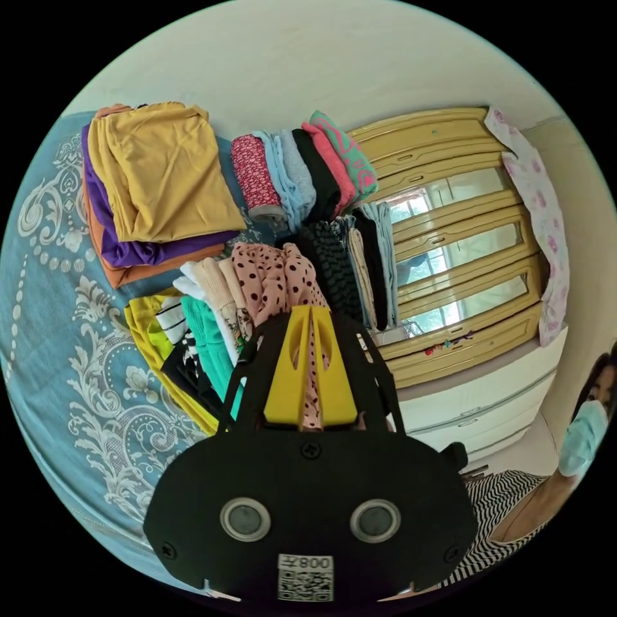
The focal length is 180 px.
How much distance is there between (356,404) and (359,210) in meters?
0.619

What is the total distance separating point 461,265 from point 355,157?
95.1cm

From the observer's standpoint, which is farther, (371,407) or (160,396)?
(160,396)

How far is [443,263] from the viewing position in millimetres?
948

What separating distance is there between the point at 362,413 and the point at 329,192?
2.192ft

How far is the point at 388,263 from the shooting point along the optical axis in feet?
1.786

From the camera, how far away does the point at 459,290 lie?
96.0cm

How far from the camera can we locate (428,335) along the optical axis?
1114 millimetres

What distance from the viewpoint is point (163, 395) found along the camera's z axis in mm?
237

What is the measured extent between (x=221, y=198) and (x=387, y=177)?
3.083 feet

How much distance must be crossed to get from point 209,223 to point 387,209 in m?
0.530

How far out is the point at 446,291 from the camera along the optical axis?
99.2 cm

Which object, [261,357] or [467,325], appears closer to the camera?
[261,357]

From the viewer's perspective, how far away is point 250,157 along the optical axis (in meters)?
0.460

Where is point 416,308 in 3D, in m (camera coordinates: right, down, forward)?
(0.713, -0.032, 1.084)

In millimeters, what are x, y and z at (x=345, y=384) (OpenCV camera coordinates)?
(15, 30, 73)

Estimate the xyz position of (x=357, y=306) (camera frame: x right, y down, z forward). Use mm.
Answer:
(166, -26, 617)

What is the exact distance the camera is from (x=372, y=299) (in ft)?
1.939

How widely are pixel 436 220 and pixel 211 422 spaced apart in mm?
1351

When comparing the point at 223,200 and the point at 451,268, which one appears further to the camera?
the point at 451,268

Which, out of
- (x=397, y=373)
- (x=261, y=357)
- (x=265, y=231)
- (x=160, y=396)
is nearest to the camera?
(x=261, y=357)

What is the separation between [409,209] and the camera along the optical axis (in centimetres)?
89.6

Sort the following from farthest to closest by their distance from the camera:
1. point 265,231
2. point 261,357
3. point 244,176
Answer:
point 265,231 > point 244,176 > point 261,357
